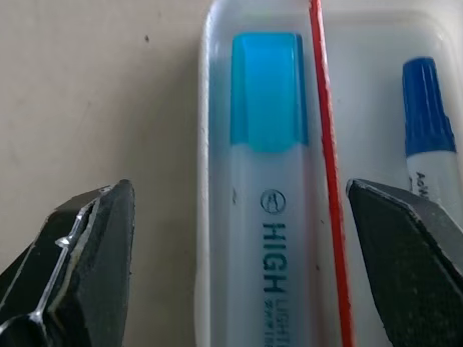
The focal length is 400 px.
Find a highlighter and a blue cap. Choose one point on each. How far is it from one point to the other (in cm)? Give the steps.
Highlighter: at (270, 213), depth ≈ 11.2 cm
Blue cap: at (270, 92), depth ≈ 12.0 cm
Offset in the image plane ≈ 3.6 cm
Depth offset = 12.0 - 11.2 = 0.8 cm
Total distance = sqrt(offset in the image plane^2 + depth offset^2) = sqrt(3.6^2 + 0.8^2) = 3.7 cm
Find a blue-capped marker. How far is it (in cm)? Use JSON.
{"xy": [428, 119], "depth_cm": 11.5}
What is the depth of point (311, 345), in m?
0.104
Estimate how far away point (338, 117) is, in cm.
12.8
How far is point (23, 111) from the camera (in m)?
0.140
